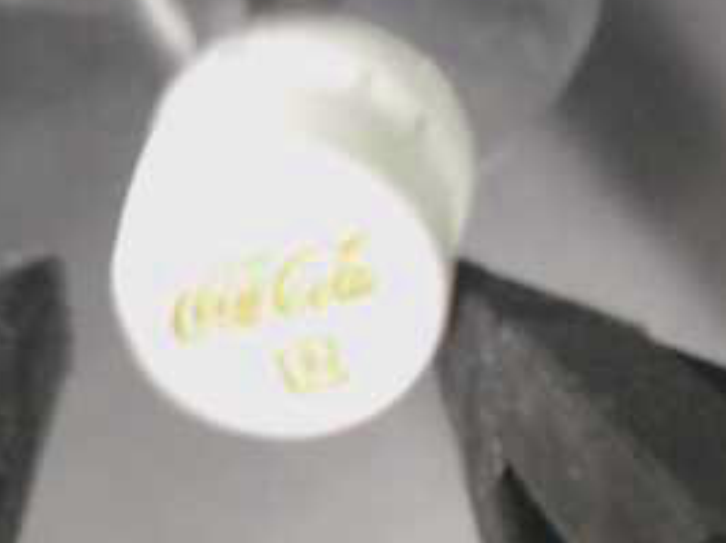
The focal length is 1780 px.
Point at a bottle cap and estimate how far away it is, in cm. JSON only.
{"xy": [298, 206], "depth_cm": 17.2}
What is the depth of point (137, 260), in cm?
17.4
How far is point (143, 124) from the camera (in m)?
0.387
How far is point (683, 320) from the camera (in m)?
0.390
